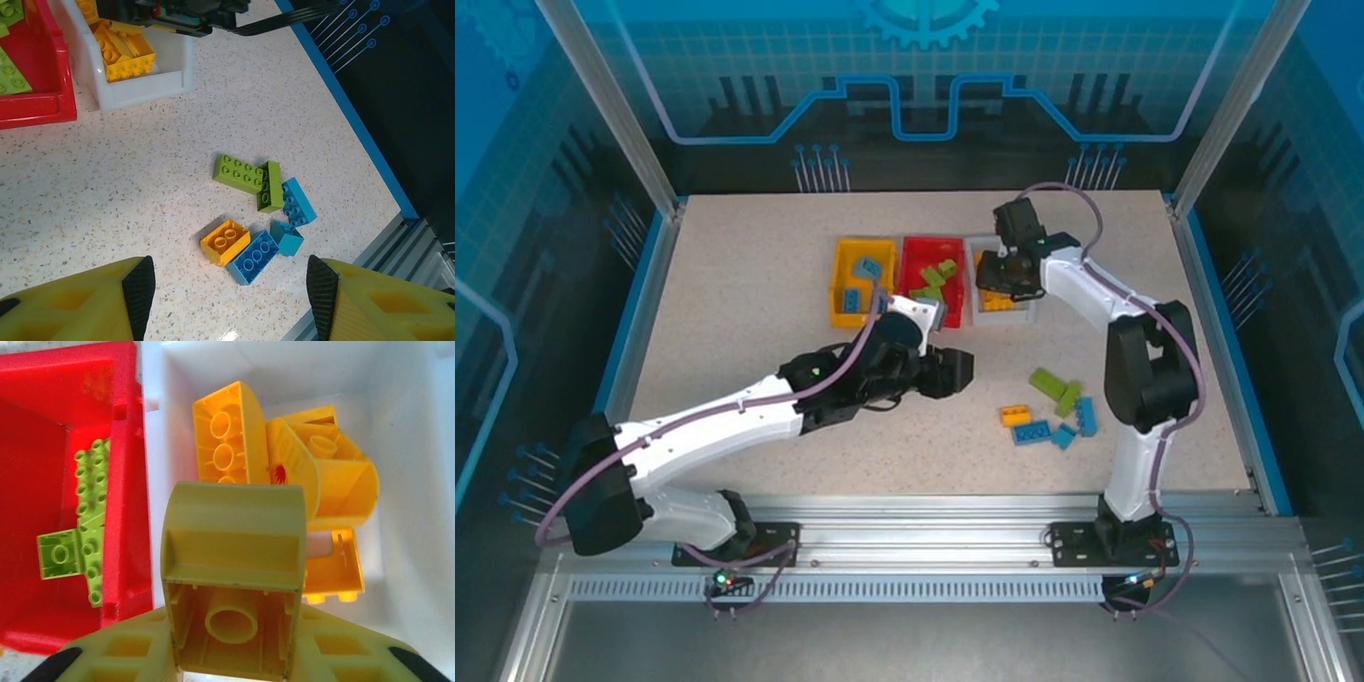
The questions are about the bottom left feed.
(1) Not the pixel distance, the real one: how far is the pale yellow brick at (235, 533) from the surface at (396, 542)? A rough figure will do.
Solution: 11 centimeters
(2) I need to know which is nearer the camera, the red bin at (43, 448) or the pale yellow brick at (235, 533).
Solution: The pale yellow brick
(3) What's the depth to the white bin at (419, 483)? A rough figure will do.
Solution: 11 centimeters
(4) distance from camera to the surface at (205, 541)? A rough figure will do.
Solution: 6 centimeters
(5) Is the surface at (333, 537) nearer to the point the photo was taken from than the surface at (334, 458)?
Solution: No
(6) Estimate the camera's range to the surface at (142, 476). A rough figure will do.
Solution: 14 centimeters
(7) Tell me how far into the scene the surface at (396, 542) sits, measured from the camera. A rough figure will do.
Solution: 14 centimeters
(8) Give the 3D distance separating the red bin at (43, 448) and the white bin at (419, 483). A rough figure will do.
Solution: 23 centimeters
